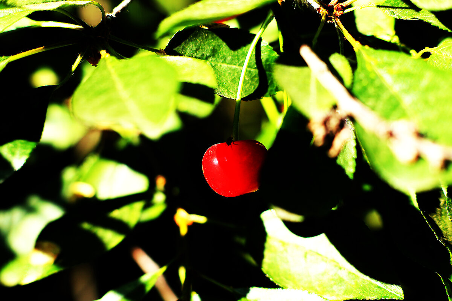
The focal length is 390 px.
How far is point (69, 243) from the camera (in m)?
0.140
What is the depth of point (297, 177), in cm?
10.5
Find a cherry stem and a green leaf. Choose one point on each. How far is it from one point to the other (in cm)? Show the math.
Cherry stem: pixel (244, 74), depth ~ 11.1 cm
Green leaf: pixel (229, 59), depth ~ 11.6 cm
Offset across the image ~ 0.7 cm
Depth offset = 11.6 - 11.1 = 0.5 cm
Straight-line distance = sqrt(offset across the image**2 + depth offset**2) = sqrt(0.7**2 + 0.5**2) = 0.9 cm
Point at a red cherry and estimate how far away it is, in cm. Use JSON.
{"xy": [234, 167], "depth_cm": 11.4}
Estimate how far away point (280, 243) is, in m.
0.134
